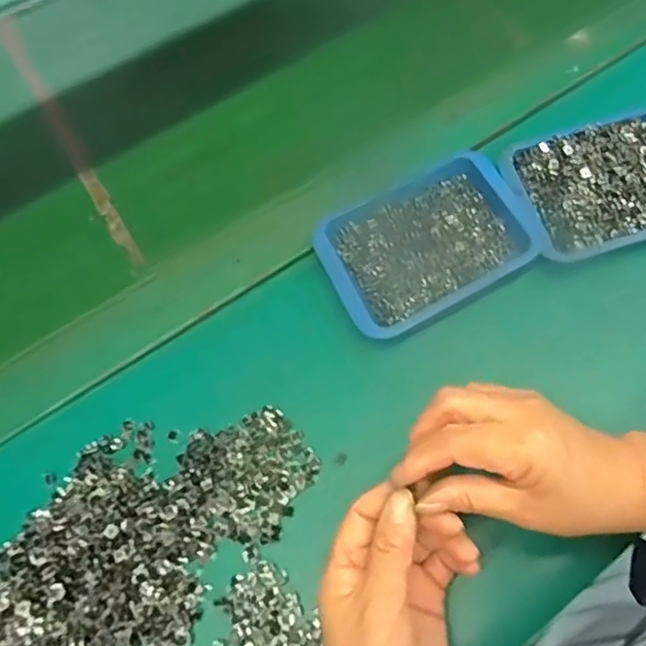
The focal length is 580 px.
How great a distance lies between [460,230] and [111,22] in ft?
2.54

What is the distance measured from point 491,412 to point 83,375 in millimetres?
351

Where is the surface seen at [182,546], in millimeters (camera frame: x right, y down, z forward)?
(-82, 136, 417)

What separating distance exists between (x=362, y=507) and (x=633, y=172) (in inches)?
12.38

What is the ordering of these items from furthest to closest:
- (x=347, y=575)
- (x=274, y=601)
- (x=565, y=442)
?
(x=274, y=601), (x=347, y=575), (x=565, y=442)

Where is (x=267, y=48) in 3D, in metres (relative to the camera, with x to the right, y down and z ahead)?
(-0.084, -0.439, 0.901)

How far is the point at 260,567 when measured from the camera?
1.323 ft

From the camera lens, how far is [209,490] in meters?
0.43

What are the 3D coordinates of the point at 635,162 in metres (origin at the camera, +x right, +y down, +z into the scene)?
(0.249, -0.127, 0.412)

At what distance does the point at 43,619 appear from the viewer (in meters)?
0.41

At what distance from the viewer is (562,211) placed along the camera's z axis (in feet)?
1.37

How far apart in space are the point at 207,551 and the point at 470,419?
0.664 feet

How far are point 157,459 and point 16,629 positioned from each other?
11.3cm

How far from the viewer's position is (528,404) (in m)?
0.31

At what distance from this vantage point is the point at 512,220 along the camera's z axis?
0.43 metres

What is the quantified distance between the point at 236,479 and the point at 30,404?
191mm

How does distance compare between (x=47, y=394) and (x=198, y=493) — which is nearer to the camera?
(x=198, y=493)

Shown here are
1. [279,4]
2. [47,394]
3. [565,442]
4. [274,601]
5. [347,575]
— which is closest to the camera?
[565,442]

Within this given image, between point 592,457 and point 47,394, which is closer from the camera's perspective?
point 592,457

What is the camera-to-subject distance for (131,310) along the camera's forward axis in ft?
1.74

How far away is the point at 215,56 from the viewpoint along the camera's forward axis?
896 millimetres

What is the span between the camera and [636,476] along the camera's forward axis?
302 millimetres
